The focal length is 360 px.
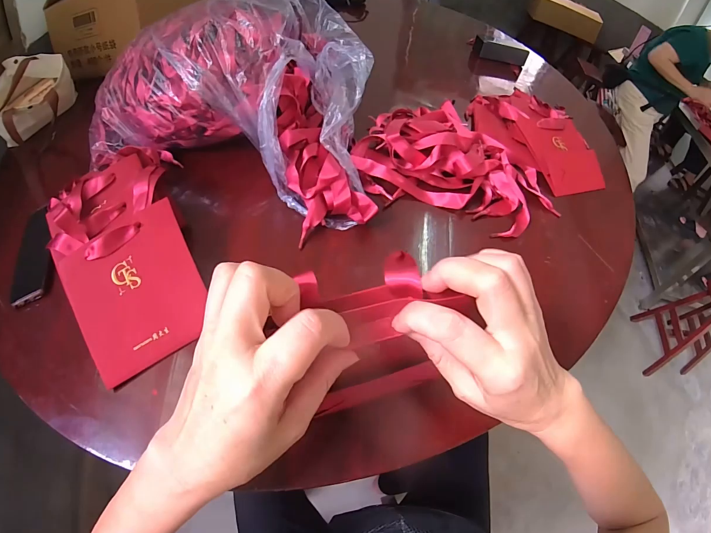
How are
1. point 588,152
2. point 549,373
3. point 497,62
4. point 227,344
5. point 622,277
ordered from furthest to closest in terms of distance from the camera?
point 497,62 > point 588,152 > point 622,277 > point 549,373 > point 227,344

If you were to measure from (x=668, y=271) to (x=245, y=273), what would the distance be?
1952mm

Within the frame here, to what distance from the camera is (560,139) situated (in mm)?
503

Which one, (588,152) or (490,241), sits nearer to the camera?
(490,241)

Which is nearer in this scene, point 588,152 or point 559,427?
point 559,427

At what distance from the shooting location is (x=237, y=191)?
48.1 cm

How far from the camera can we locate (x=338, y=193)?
386 millimetres

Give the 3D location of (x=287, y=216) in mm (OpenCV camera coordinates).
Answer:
(-80, -59, 417)

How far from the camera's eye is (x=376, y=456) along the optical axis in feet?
0.908

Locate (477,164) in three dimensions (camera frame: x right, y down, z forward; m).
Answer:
(0.148, -0.130, 0.421)

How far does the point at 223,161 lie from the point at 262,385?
40.0 cm

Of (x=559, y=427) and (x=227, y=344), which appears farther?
(x=559, y=427)

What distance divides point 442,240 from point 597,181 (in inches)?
13.31

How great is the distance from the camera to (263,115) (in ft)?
1.149

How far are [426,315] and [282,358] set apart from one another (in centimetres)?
7.6

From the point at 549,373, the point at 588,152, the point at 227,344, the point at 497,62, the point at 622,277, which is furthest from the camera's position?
the point at 497,62

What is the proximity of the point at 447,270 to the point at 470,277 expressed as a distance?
0.044 feet

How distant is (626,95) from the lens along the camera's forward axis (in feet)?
3.652

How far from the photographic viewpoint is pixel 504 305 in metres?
0.164

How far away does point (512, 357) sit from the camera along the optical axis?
0.547 ft

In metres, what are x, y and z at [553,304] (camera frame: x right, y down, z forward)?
(0.227, 0.041, 0.371)

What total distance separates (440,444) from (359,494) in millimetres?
792

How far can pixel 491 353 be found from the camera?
16.7 centimetres
